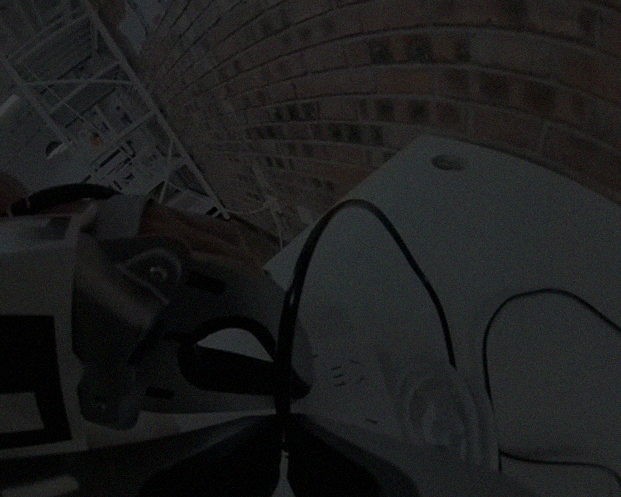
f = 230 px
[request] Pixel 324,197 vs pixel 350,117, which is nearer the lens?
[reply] pixel 350,117
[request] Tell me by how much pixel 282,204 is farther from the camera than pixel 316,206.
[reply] roughly 0.202 meters
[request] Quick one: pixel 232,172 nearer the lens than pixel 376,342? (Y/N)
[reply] N
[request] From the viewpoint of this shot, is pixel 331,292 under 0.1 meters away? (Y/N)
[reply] N
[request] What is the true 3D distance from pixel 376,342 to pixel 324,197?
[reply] roughly 0.697 meters
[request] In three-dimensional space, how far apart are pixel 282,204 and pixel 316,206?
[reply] roughly 0.257 meters
